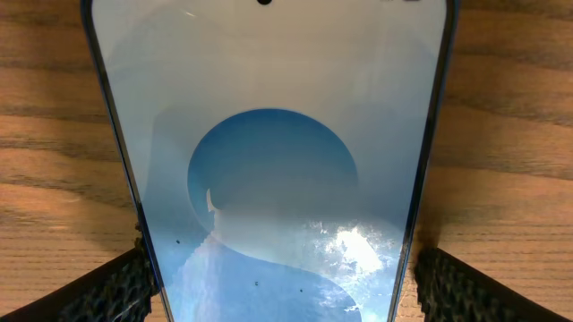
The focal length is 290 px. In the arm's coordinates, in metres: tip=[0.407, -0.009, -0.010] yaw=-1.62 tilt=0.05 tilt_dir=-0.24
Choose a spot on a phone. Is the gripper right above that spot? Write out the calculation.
Phone: pixel (271, 94)
Spot straight below the gripper: (285, 264)
Gap right in the image ~ -0.003 m
Gap up in the image ~ 0.057 m
Image right, in the arm's axes = (cos(yaw), sin(yaw)) = (cos(-1.62), sin(-1.62)) = (-0.049, -0.999)
Image up, in the arm's axes = (-sin(yaw), cos(yaw)) = (0.999, -0.049)
Move = gap right * image right + gap up * image up = -0.003 * (-0.049, -0.999) + 0.057 * (0.999, -0.049) = (0.057, 0.000) m
Target = tip + move = (0.407, -0.009) + (0.057, 0.000) = (0.464, -0.009) m
Length of the move = sqrt(0.057**2 + 0.000**2) = 0.057 m
Lined up (within 0.02 m)? 0.057 >= 0.02, so no
